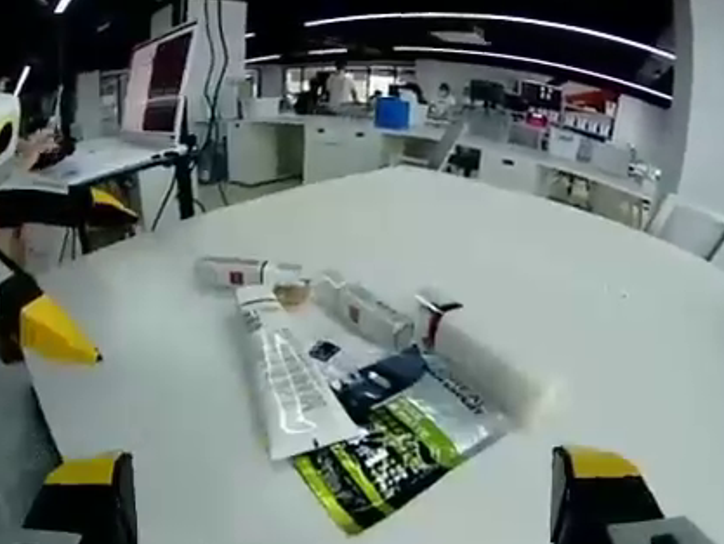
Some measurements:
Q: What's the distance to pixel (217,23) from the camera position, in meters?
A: About 3.50 m.
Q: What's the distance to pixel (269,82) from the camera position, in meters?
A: About 4.87 m.
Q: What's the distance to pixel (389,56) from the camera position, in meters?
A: About 5.07 m.
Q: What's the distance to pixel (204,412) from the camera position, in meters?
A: About 0.23 m.
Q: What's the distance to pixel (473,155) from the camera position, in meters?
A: About 2.40 m.
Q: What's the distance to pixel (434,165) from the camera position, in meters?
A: About 2.15 m.
